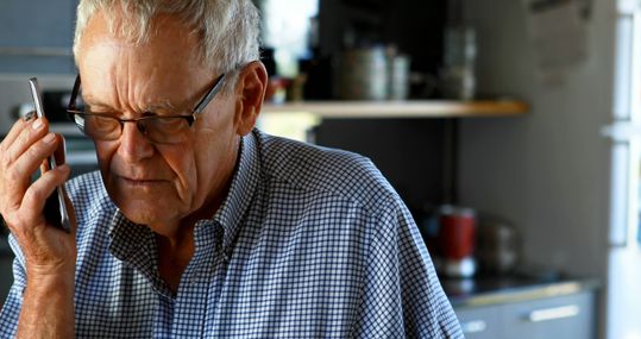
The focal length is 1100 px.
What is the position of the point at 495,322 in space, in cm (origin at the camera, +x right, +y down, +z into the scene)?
(54, 47, 339)

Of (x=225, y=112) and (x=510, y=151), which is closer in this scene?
(x=225, y=112)

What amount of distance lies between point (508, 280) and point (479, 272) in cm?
15

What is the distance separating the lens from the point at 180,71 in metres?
1.24

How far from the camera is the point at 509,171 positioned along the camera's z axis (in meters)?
3.95

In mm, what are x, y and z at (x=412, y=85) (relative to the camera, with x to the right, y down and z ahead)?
(321, -296, 3854)

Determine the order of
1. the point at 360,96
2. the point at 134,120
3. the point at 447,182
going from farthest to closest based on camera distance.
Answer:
1. the point at 447,182
2. the point at 360,96
3. the point at 134,120

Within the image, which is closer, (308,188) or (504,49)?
(308,188)

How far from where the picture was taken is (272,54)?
3311 millimetres

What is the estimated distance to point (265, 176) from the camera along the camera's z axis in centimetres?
143

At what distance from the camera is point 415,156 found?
4.06 meters

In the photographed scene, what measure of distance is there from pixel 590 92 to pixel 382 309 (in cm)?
251

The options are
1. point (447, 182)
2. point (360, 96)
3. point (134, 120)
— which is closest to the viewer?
point (134, 120)

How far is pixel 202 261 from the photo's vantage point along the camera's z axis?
1.36 meters

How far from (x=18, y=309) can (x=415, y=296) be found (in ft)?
1.73

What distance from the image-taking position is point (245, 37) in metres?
1.33

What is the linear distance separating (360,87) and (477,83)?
71cm

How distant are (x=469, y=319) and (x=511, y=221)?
722mm

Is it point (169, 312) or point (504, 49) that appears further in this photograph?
point (504, 49)

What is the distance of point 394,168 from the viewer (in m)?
4.00

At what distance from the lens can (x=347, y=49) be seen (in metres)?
3.65

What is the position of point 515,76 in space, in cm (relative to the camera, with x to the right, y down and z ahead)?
(69, -33, 391)

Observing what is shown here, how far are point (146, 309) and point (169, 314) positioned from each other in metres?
0.03
